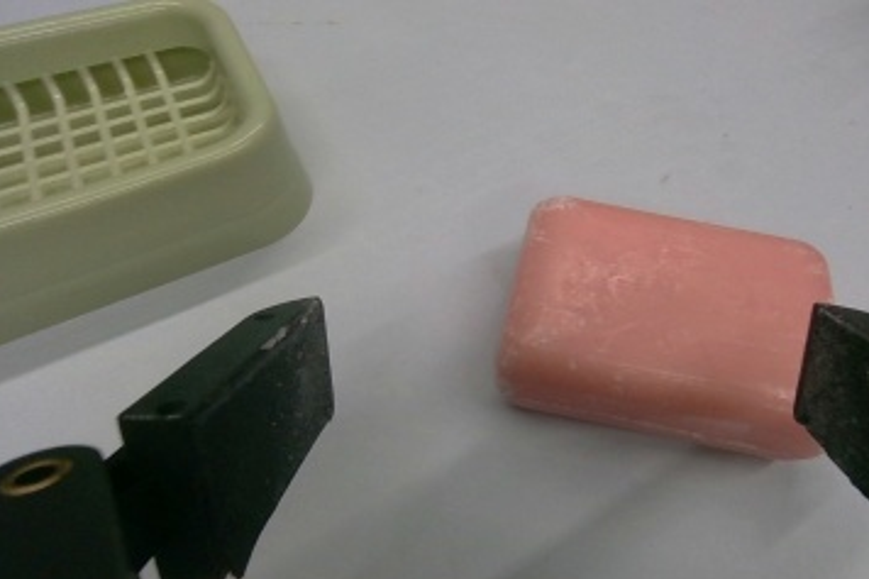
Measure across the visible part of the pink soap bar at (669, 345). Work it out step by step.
Real size ≈ 5.3 cm
Edges: (653, 432), (694, 223)
Size in pixels = √((694 - 653)² + (432 - 223)²) = 213 px
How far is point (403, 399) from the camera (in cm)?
13.3
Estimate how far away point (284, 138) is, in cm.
14.8
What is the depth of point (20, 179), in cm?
14.7
